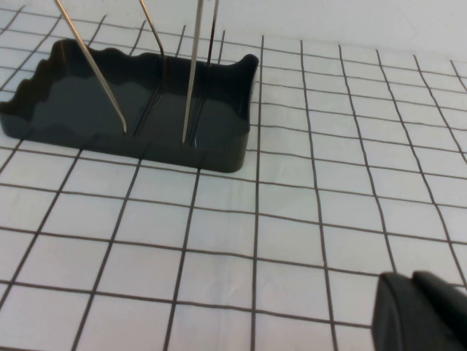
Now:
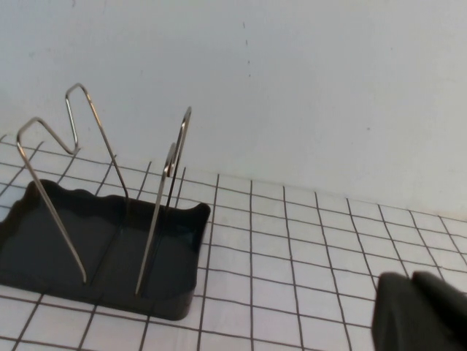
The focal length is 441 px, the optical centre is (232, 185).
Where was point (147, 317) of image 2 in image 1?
[197, 170]
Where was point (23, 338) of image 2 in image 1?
[64, 189]
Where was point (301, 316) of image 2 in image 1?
[371, 168]
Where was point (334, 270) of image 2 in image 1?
[405, 123]
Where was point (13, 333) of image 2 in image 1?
[52, 185]
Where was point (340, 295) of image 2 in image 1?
[414, 147]
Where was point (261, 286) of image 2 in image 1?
[322, 140]
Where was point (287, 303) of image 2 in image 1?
[354, 155]
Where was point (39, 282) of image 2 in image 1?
[78, 134]
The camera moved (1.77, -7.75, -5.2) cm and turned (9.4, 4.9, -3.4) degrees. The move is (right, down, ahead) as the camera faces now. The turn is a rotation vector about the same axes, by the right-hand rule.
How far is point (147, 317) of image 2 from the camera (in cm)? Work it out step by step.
Same point in image 1: (197, 170)
Lens distortion: small
Without the rotation = (197, 170) rotated by (-9.4, -4.9, 3.4) degrees = (157, 240)
Disparity in y = 240 - 317 = -77 px
Pixels from centre = 240 - 185 = 55 px
Depth = (focal length * move down - pixels from centre * move ahead) / disparity = (441 * (-7.75) - 55 * (-5.2)) / (-77) = (-3417.75 - (-286)) / (-77) = -3131.75 / (-77) = 40.7 cm
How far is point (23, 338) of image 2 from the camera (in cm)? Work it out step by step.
Same point in image 1: (64, 189)
Lens distortion: small
Without the rotation = (64, 189) rotated by (-9.4, -4.9, 3.4) degrees = (14, 252)
Disparity in y = 252 - 338 = -86 px
Pixels from centre = 252 - 185 = 67 px
Depth = (focal length * move down - pixels from centre * move ahead) / disparity = (441 * (-7.75) - 67 * (-5.2)) / (-86) = (-3417.75 - (-348.4)) / (-86) = -3069.35 / (-86) = 35.7 cm
